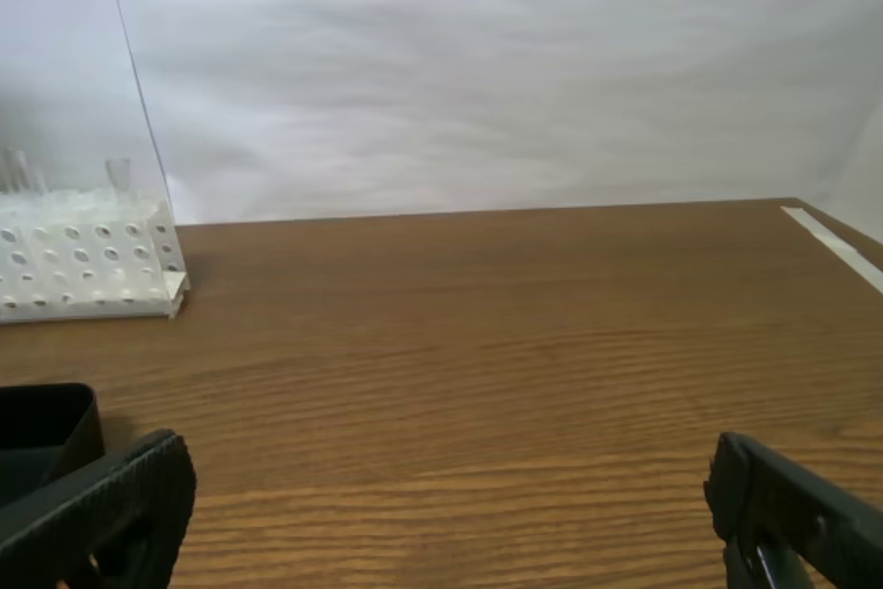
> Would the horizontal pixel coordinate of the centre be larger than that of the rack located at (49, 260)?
yes
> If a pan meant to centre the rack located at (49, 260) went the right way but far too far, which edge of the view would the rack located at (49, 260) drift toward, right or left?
right
